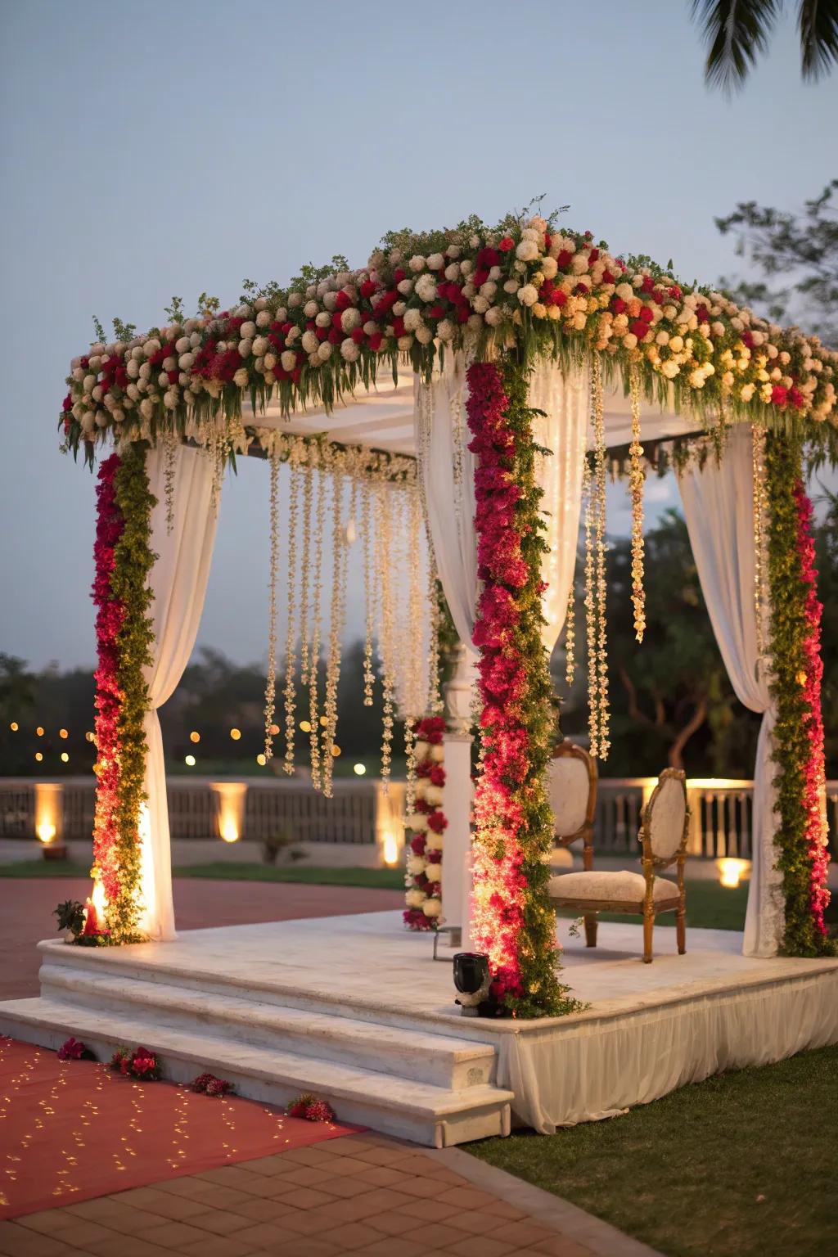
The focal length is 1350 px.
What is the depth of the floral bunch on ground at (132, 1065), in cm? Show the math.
Edges: (109, 1065), (160, 1065)
Actual size: about 23.9 cm
Size in pixels = 160 - 109 = 51 px
Distance from the camera = focal length * actual size / size in pixels = 1350 * 23.9 / 51 = 632.6 cm
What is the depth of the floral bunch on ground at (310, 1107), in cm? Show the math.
Edges: (288, 1106), (335, 1118)
Actual size: about 20.1 cm
Size in pixels = sqrt((335 - 288)^2 + (1118 - 1106)^2) = 49 px
Distance from the camera = focal length * actual size / size in pixels = 1350 * 20.1 / 49 = 553.8 cm
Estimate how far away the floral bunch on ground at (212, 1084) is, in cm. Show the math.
Edges: (193, 1081), (235, 1093)
Actual size: about 19.1 cm
Size in pixels = sqrt((235 - 193)^2 + (1093 - 1081)^2) = 44 px
Distance from the camera = focal length * actual size / size in pixels = 1350 * 19.1 / 44 = 586.0 cm
